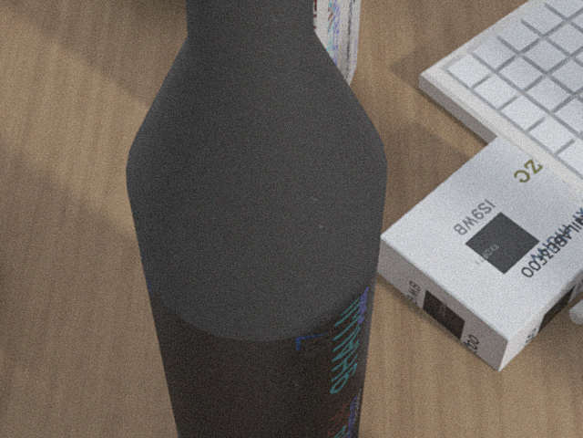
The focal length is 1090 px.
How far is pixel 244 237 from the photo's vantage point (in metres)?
0.289

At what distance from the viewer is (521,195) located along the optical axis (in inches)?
19.91

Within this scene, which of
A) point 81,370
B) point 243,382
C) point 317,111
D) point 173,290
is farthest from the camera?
point 81,370

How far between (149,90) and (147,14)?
0.191ft

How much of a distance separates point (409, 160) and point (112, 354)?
17.9cm

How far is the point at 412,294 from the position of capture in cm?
50.3

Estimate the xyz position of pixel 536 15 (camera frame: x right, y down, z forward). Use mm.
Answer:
(133, -110, 592)

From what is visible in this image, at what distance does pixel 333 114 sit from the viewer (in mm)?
284

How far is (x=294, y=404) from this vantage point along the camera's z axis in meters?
0.363

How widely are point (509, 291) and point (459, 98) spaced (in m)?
0.127

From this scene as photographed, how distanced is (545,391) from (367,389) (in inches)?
3.07

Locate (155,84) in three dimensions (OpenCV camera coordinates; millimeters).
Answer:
(-73, -72, 586)

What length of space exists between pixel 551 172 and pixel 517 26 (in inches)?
4.31

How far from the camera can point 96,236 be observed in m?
0.529

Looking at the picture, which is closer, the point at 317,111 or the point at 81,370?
the point at 317,111

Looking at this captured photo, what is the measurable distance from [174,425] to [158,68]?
0.689ft

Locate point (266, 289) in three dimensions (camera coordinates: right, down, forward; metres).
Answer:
(-0.007, 0.019, 0.301)

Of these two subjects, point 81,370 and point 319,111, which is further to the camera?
point 81,370

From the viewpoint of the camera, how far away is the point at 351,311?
33.5 cm

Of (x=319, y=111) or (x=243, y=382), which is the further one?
(x=243, y=382)

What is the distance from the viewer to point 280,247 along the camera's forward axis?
291 mm

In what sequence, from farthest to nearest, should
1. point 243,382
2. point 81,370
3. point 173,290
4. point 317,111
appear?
point 81,370 → point 243,382 → point 173,290 → point 317,111

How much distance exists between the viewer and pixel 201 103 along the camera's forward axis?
0.273m
